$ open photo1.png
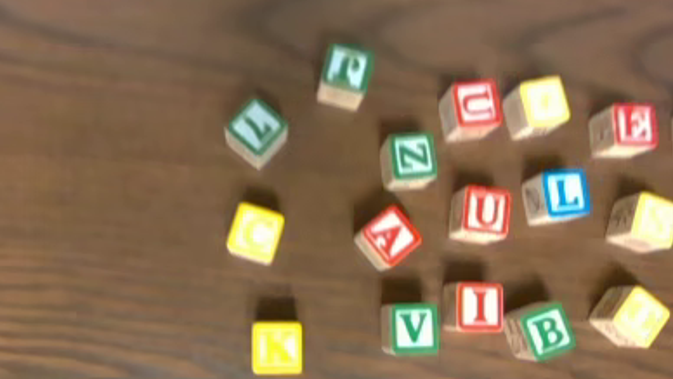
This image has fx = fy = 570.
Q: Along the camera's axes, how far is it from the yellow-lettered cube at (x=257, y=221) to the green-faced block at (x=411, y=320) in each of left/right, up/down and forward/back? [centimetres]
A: right: 9.6 centimeters, down: 6.2 centimeters and back: 0.0 centimeters
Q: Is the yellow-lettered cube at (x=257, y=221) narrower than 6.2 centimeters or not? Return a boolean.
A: true
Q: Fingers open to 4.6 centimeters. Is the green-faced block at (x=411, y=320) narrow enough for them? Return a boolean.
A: true
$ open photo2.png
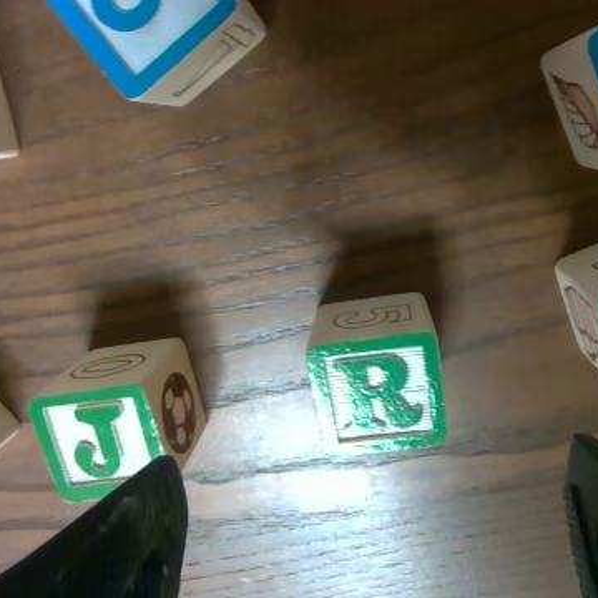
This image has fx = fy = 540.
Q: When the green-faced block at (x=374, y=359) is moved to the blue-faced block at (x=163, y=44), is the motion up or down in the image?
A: up
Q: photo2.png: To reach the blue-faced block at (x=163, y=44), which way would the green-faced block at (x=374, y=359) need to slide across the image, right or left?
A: left
